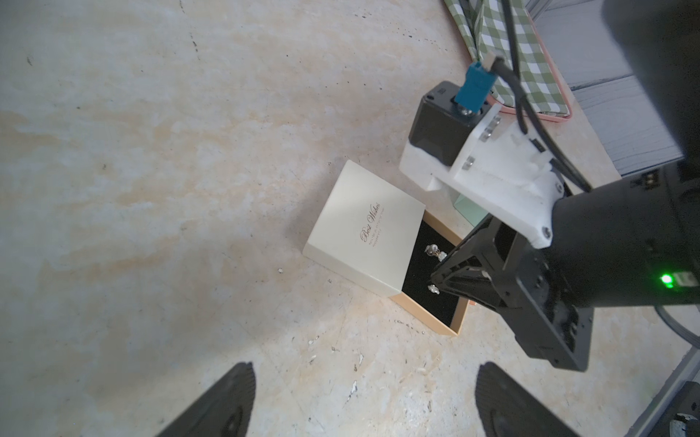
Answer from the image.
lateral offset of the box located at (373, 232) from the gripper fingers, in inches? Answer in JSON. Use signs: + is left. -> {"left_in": -0.5}
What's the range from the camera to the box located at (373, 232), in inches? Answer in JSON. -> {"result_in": 8.6}
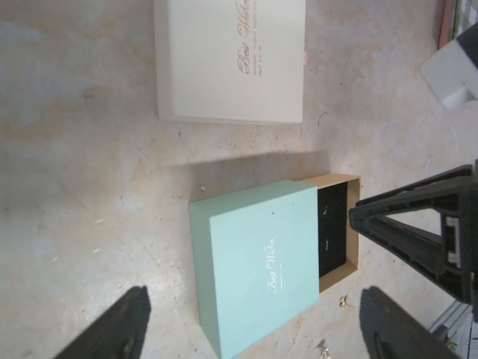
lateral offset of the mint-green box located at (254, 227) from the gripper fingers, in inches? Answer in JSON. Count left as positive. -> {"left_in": -0.2}
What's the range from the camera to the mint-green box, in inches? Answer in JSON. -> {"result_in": 6.0}
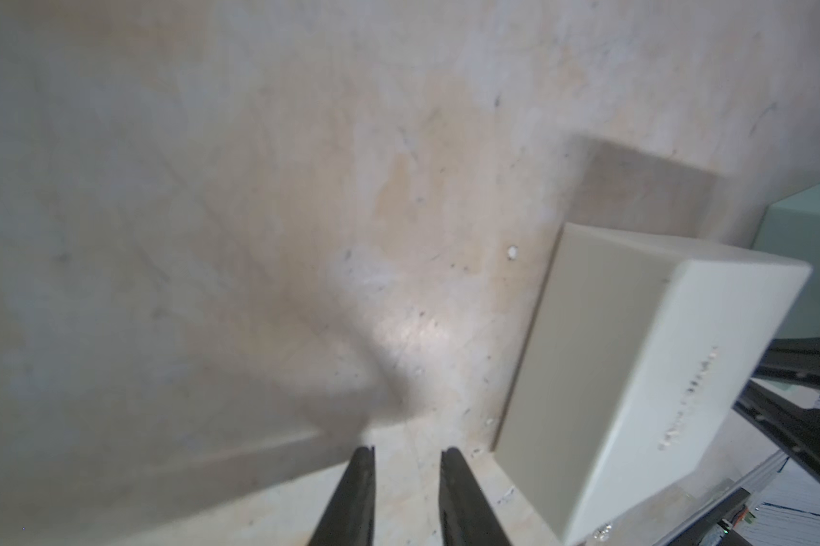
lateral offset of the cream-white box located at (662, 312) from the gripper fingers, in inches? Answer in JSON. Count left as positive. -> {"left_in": -2.5}
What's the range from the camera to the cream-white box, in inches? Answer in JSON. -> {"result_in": 3.0}
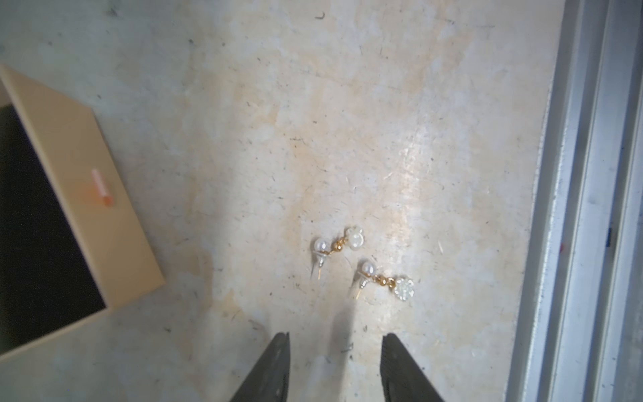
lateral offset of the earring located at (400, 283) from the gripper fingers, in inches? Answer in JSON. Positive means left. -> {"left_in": -1.5}
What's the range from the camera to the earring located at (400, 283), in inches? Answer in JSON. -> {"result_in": 4.7}
